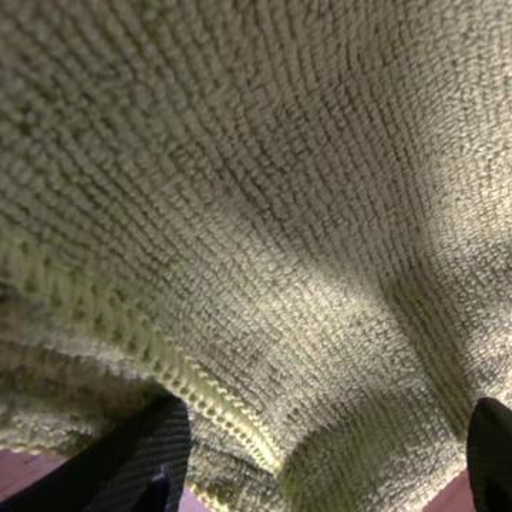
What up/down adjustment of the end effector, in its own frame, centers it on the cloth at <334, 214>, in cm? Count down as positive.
-4.2
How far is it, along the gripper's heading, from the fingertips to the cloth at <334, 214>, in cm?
0.8
